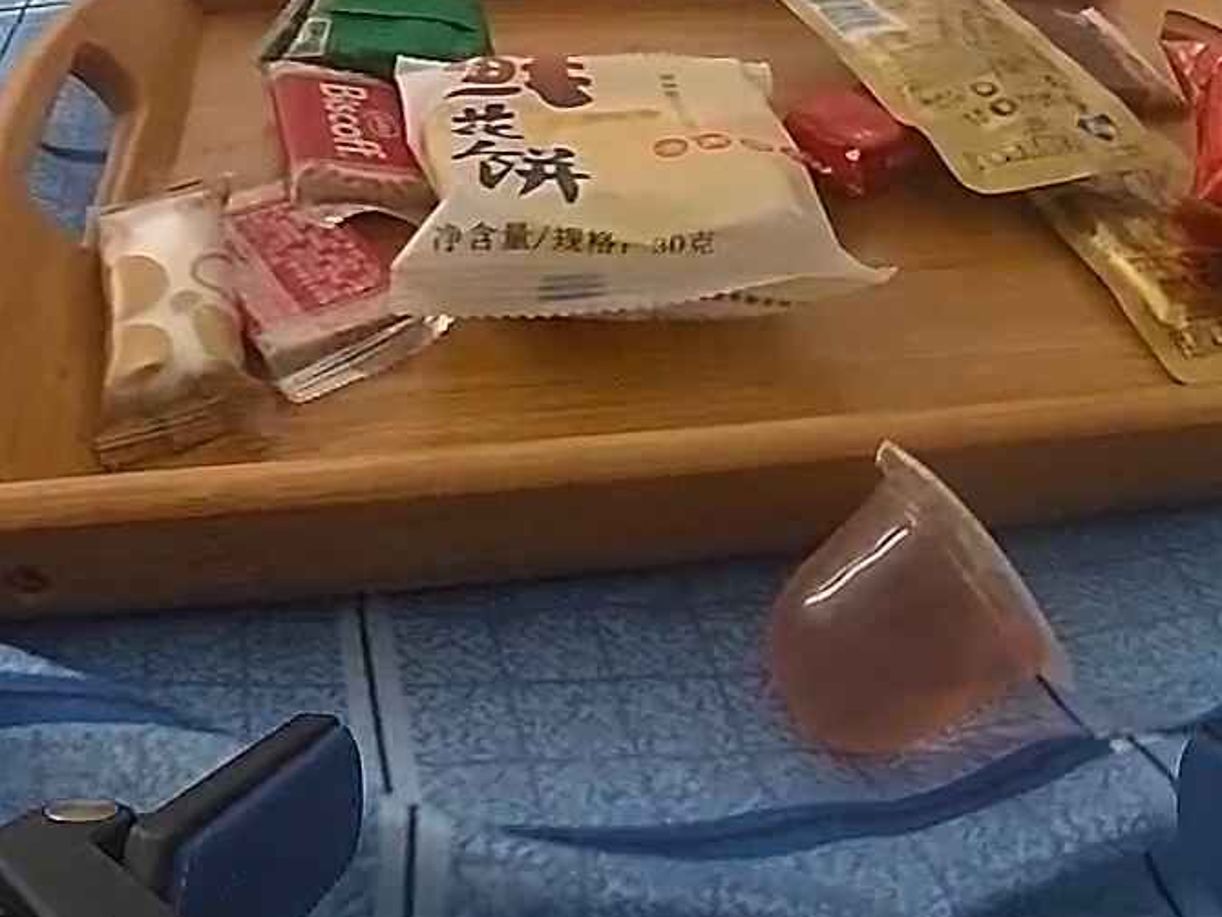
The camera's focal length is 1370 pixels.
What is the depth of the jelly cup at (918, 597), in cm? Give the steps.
Physical span ≈ 4.0 cm
Endpoints: (776, 691), (998, 546)
Span in the image = √((998 − 776)² + (691 − 546)²) = 265 px
Depth = focal length × physical span / span in the image = 1370 × 4.0 / 265 = 20.7 cm
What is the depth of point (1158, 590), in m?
0.24
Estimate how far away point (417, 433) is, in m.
0.24
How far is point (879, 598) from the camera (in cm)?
19.4
